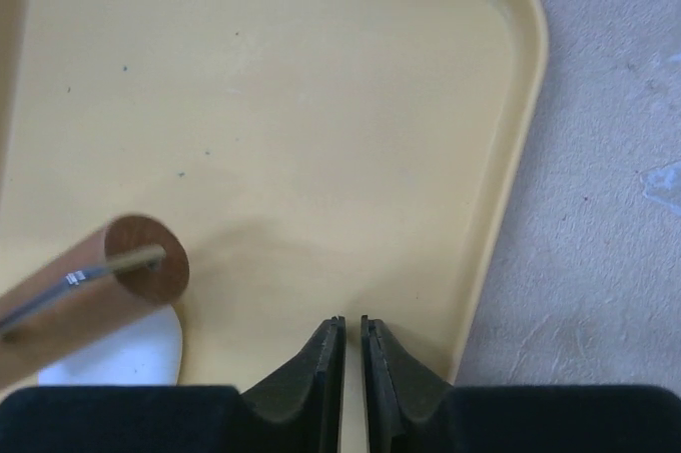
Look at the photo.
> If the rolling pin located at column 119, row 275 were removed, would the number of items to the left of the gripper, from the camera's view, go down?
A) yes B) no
A
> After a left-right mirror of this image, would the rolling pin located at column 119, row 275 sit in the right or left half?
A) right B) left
A
